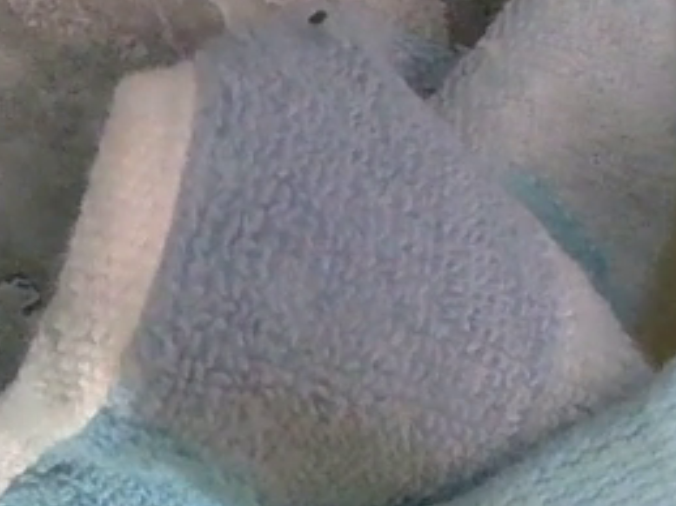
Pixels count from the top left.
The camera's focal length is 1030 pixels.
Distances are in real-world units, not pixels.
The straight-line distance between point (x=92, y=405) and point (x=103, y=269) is 11 mm.
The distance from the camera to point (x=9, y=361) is 108 mm.
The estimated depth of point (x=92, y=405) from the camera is 80 mm.
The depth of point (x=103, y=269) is 79 mm.
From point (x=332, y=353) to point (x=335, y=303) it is 4 mm.
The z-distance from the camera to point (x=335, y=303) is 81 mm.
